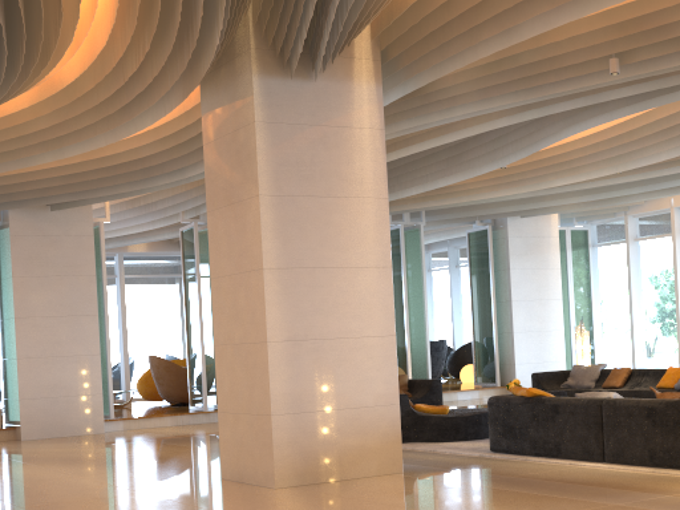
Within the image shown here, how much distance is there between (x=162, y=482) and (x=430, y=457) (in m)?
2.63

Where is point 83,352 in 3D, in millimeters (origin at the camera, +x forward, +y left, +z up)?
(19154, 3983, -1552)

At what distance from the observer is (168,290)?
27.9 m

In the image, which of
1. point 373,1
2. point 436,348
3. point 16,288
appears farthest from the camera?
point 436,348

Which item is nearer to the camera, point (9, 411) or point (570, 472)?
point (570, 472)

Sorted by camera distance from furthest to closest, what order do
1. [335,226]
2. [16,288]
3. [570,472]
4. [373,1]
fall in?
[16,288]
[335,226]
[570,472]
[373,1]

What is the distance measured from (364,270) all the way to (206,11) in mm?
2556

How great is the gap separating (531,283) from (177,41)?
1372cm

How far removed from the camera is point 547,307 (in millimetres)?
23237

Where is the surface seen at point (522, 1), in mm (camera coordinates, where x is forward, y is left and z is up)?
(9043, -1396, 1931)

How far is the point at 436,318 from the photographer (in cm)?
3057

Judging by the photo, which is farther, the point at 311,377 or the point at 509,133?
the point at 509,133

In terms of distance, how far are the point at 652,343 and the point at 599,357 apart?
66.5 inches

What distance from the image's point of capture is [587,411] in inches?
406

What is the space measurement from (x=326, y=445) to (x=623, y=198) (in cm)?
1219

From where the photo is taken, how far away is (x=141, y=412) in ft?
69.9

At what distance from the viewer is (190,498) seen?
9.81 metres

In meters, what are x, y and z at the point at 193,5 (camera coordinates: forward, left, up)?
(9.51, 1.11, 1.91)

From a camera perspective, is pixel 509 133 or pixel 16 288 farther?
pixel 16 288

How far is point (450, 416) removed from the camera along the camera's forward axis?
43.7ft

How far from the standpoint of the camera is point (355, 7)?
921 cm

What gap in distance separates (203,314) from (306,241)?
11.1m

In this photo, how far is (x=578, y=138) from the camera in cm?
1678
